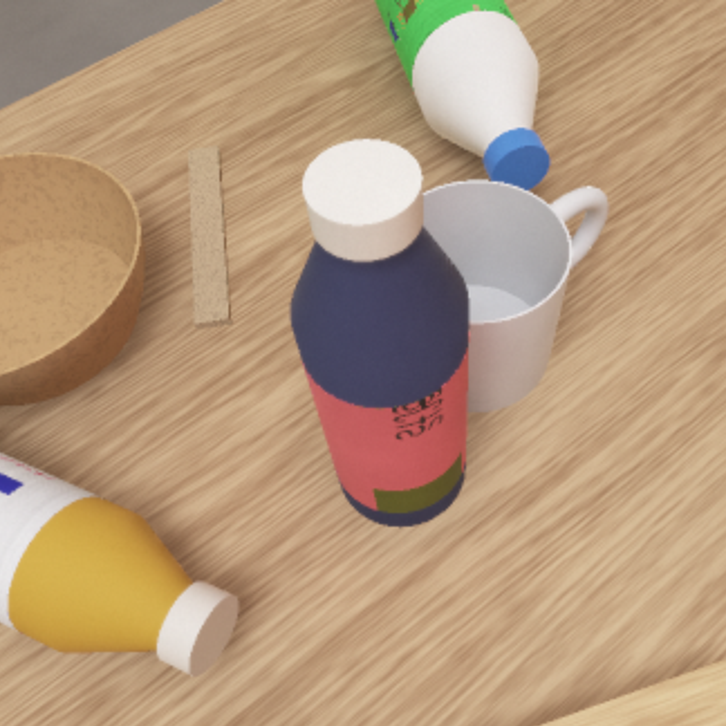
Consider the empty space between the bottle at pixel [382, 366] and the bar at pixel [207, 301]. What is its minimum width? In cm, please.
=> 8.8cm
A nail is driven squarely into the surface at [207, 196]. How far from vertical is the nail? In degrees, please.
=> 0°
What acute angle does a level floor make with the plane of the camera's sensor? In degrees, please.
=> 34°
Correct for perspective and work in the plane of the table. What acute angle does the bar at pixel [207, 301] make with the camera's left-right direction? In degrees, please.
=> 82°
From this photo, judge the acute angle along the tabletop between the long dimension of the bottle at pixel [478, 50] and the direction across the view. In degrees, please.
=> 77°
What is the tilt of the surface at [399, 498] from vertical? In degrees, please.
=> 0°
